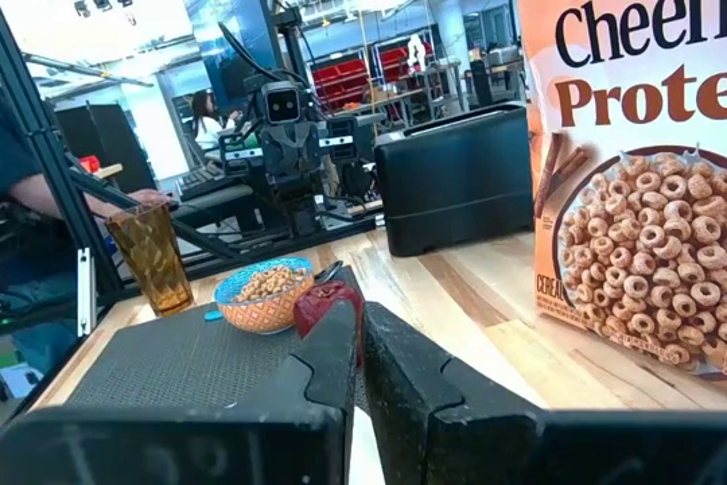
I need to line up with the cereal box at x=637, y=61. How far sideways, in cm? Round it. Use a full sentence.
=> The arm's lateral step to align the jaws with the cereal box at x=637, y=61 is 20 centimetres right.
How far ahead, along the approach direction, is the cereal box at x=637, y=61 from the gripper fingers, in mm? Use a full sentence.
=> Depth-wise, along the approach, the cereal box at x=637, y=61 lies in front of the fingers by 219 millimetres.
